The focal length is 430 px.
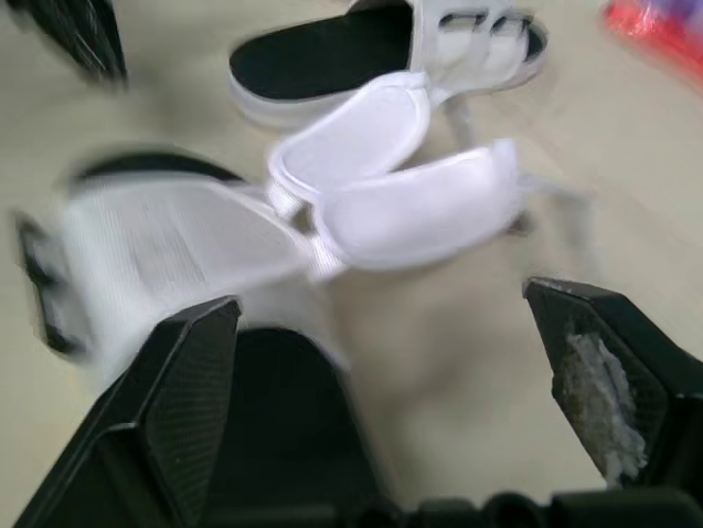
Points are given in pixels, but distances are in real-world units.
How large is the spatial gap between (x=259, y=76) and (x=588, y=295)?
0.253m

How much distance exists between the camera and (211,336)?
84 millimetres

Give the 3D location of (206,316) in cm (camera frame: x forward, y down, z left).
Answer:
(8.3, 1.0, 2.8)

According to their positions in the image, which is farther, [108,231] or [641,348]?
[108,231]

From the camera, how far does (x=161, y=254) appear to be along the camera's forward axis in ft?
0.412

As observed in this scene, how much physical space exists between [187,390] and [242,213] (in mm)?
108

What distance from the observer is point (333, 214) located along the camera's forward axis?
0.154m

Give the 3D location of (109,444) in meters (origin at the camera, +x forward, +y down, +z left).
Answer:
(0.058, 0.024, 0.033)

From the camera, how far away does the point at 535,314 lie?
0.099 m

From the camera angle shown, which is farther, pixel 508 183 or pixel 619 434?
pixel 508 183

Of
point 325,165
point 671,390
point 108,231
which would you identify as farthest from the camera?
point 325,165

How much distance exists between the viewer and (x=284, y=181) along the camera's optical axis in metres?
0.183

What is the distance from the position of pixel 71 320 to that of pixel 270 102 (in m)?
0.184

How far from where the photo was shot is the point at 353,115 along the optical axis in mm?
206

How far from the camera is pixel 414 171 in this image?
167 millimetres

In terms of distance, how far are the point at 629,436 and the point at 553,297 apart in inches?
1.19

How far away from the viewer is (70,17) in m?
0.181

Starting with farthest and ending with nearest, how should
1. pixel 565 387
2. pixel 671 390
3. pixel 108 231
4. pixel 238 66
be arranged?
pixel 238 66, pixel 108 231, pixel 565 387, pixel 671 390

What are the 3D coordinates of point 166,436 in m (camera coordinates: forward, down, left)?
(0.063, 0.026, 0.027)

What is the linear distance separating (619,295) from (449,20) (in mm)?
239

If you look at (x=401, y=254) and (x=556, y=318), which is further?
(x=401, y=254)

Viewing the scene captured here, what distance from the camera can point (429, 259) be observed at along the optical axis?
155 mm
